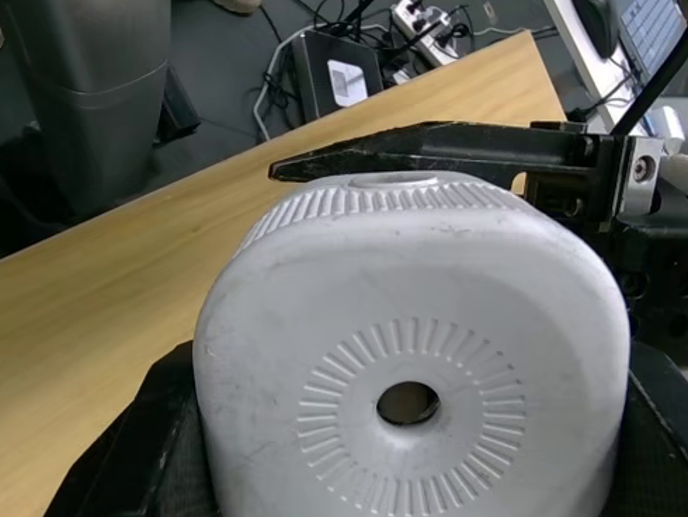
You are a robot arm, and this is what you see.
(1) What's the camera depth reading for point (225, 506), in millimetres?
Solution: around 76 mm
(2) Is point (277, 316) or point (653, 243) the nearer one?
Solution: point (277, 316)
(3) What's the additional depth of point (511, 86) compared with point (382, 337), in millimetres?
Solution: around 503 mm
(4) Point (653, 243) from point (225, 506), distance, in millimetres?
Solution: around 107 mm
(5) is point (407, 335) more distant from the lens than point (640, 273)
Reply YES or NO.
Solution: NO
(6) How far from point (640, 273) is point (277, 316), in millimetres?
Solution: around 98 mm
